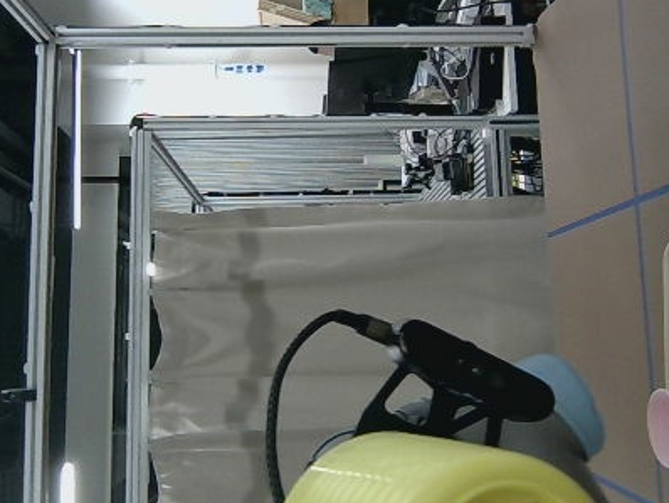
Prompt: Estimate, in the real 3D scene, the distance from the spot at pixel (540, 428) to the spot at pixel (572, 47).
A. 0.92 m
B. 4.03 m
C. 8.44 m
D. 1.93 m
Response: A

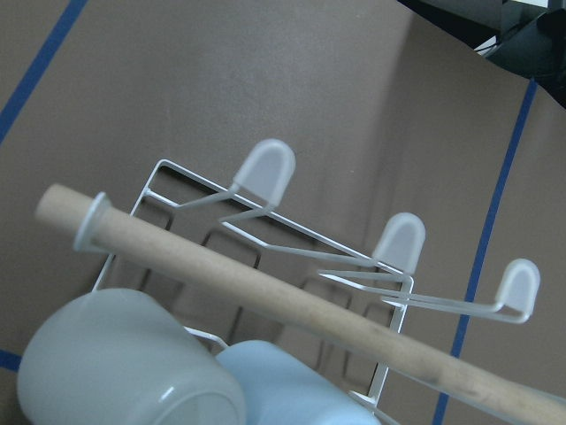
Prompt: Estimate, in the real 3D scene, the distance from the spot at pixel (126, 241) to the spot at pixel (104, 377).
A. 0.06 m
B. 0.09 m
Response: A

